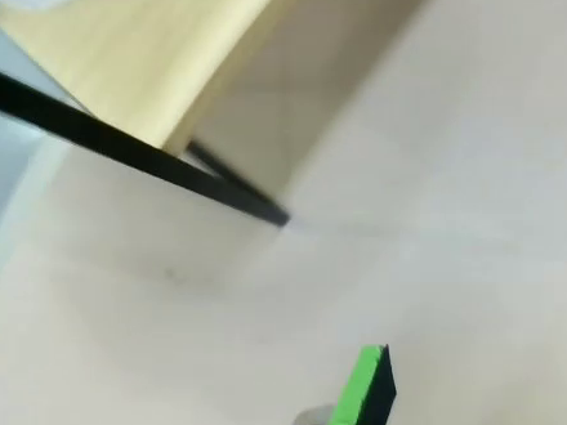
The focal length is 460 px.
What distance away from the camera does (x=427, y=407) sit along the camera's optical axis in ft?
0.85

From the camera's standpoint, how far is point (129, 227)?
323 mm

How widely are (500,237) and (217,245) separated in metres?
0.19

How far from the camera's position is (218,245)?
307mm

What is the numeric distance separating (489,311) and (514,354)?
34 millimetres

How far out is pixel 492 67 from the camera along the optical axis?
0.31 m

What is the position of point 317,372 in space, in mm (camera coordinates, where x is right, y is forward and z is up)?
(20, 276, -99)

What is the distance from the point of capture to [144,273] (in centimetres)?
31.3

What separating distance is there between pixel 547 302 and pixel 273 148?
210 millimetres

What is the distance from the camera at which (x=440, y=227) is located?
28.6 cm

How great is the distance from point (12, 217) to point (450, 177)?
1.58 metres

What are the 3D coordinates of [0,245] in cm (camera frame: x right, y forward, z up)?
(-101.0, 144.8, -9.9)

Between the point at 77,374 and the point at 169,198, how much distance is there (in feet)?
0.48

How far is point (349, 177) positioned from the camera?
30.4 cm

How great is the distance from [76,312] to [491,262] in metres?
0.29

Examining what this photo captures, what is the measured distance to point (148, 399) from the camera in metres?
0.29

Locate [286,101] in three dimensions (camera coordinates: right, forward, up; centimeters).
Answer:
(0.2, 32.4, 7.9)

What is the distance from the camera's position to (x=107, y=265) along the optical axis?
32.0 centimetres
